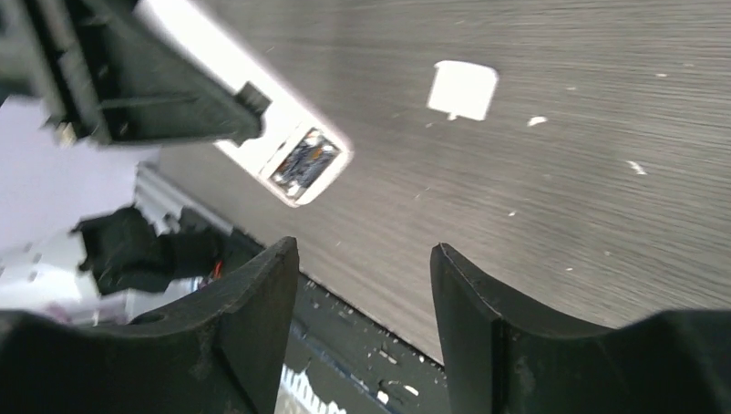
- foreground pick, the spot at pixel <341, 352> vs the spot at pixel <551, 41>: spot at pixel <551, 41>
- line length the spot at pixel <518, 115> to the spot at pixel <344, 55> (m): 0.182
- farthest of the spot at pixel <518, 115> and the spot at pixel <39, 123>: spot at pixel <39, 123>
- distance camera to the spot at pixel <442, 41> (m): 0.299
